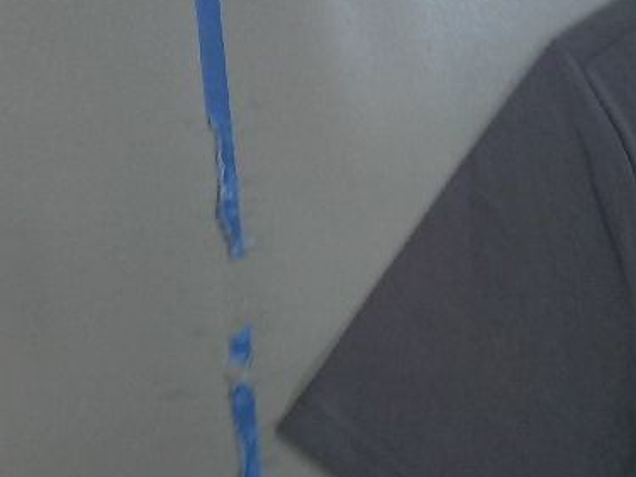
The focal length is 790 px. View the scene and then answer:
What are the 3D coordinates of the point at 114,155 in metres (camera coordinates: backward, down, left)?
(-0.292, -0.030, 0.073)

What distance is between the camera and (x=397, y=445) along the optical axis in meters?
0.289

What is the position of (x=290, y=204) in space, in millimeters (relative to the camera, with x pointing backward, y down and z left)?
(-300, -13, 10)

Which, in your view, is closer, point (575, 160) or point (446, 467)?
point (446, 467)

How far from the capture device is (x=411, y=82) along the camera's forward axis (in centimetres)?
31.9

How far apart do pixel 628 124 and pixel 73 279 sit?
0.234m

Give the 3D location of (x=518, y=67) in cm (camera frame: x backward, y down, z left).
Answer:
(-33.0, -7.2, -8.4)

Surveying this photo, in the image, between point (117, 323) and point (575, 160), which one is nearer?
point (117, 323)

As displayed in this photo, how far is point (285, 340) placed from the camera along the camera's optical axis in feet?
0.949

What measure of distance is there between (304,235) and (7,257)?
10.4 cm

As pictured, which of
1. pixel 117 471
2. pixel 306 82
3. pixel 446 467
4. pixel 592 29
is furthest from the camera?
pixel 592 29

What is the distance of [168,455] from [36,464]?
4.3 cm

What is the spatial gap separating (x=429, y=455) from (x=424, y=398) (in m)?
0.021

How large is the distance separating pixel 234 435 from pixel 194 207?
0.083 meters

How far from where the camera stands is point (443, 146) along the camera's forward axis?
0.316 metres

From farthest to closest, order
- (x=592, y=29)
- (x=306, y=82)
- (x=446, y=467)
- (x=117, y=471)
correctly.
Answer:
1. (x=592, y=29)
2. (x=306, y=82)
3. (x=446, y=467)
4. (x=117, y=471)

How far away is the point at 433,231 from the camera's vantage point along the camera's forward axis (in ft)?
1.011

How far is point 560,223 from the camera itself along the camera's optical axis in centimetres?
31.9

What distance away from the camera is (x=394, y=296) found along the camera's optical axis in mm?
300

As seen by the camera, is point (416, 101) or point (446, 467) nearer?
point (446, 467)

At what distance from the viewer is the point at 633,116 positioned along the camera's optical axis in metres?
0.336

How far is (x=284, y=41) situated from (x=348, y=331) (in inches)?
4.57

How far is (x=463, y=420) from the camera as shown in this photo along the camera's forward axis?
0.296 meters
